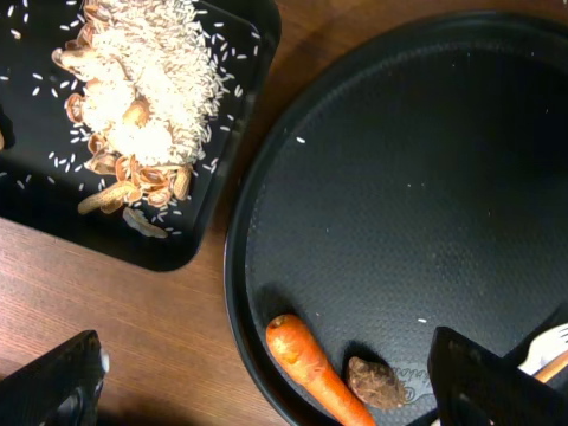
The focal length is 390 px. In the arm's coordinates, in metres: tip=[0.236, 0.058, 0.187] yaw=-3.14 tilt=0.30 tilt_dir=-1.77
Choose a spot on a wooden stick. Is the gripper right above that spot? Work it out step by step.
Wooden stick: pixel (561, 361)
Going straight down, the gripper lands at: (252, 218)
Offset right in the image ≈ 0.263 m
Offset up in the image ≈ -0.124 m
Image right, in the arm's axes = (cos(yaw), sin(yaw)) = (cos(-3.14), sin(-3.14)) = (-1.000, -0.002)
Image up, in the arm's axes = (-sin(yaw), cos(yaw)) = (0.002, -1.000)
Move = offset right * image right + offset up * image up = 0.263 * (-1.000, -0.002) + (-0.124) * (0.002, -1.000) = (-0.263, 0.123) m
Target = tip + move = (0.236, 0.058) + (-0.263, 0.123) = (-0.027, 0.181) m
Distance to move = sqrt((-0.263)^2 + 0.123^2) = 0.290 m
Lined up (within 0.02 m)? 0.290 >= 0.02, so no
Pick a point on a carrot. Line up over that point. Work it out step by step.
Carrot: pixel (298, 355)
Going straight down, the gripper lands at: (252, 218)
Offset right in the image ≈ 0.033 m
Offset up in the image ≈ -0.096 m
Image right, in the arm's axes = (cos(yaw), sin(yaw)) = (cos(-3.14), sin(-3.14)) = (-1.000, -0.002)
Image up, in the arm's axes = (-sin(yaw), cos(yaw)) = (0.002, -1.000)
Move = offset right * image right + offset up * image up = 0.033 * (-1.000, -0.002) + (-0.096) * (0.002, -1.000) = (-0.033, 0.096) m
Target = tip + move = (0.236, 0.058) + (-0.033, 0.096) = (0.203, 0.154) m
Distance to move = sqrt((-0.033)^2 + 0.096^2) = 0.102 m
Lined up already (within 0.02 m)? 0.102 >= 0.02, so no
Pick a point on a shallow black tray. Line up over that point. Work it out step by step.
Shallow black tray: pixel (430, 217)
Going straight down, the gripper lands at: (252, 218)
Offset right in the image ≈ 0.137 m
Offset up in the image ≈ 0.000 m
Image right, in the arm's axes = (cos(yaw), sin(yaw)) = (cos(-3.14), sin(-3.14)) = (-1.000, -0.002)
Image up, in the arm's axes = (-sin(yaw), cos(yaw)) = (0.002, -1.000)
Move = offset right * image right + offset up * image up = 0.137 * (-1.000, -0.002) + 0.000 * (0.002, -1.000) = (-0.137, 0.000) m
Target = tip + move = (0.236, 0.058) + (-0.137, 0.000) = (0.099, 0.058) m
Distance to move = sqrt((-0.137)^2 + 0.000^2) = 0.137 m
Lined up already (within 0.02 m)? 0.137 >= 0.02, so no
